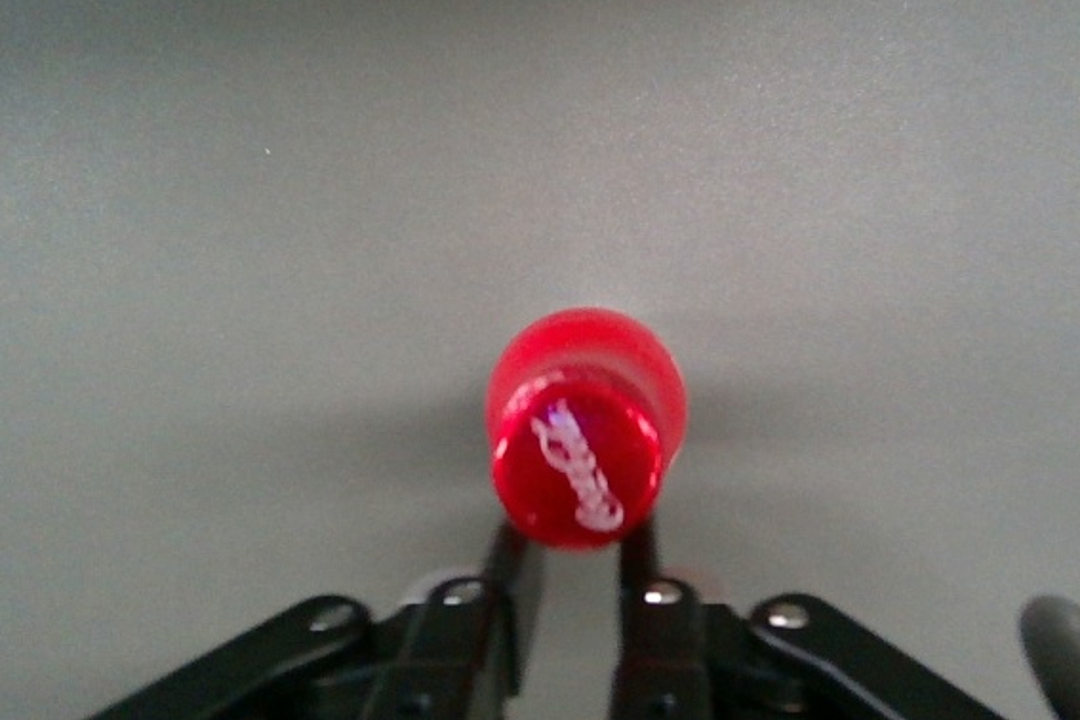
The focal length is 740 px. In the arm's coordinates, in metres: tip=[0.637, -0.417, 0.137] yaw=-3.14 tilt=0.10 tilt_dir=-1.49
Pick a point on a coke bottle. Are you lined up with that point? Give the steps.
Coke bottle: pixel (580, 429)
Going straight down, the gripper lands at: (572, 536)
Offset right in the image ≈ 0.003 m
Offset up in the image ≈ 0.025 m
Image right, in the arm's axes = (cos(yaw), sin(yaw)) = (cos(-3.14), sin(-3.14)) = (-1.000, -0.002)
Image up, in the arm's axes = (-sin(yaw), cos(yaw)) = (0.002, -1.000)
Move = offset right × image right + offset up × image up = 0.003 × (-1.000, -0.002) + 0.025 × (0.002, -1.000) = (-0.003, -0.025) m
New position = tip + move = (0.637, -0.417) + (-0.003, -0.025) = (0.634, -0.442) m
Distance to move = √((-0.003)² + (-0.025)²) = 0.025 m
Lined up (within 0.02 m)? 0.025 ≥ 0.02, so no
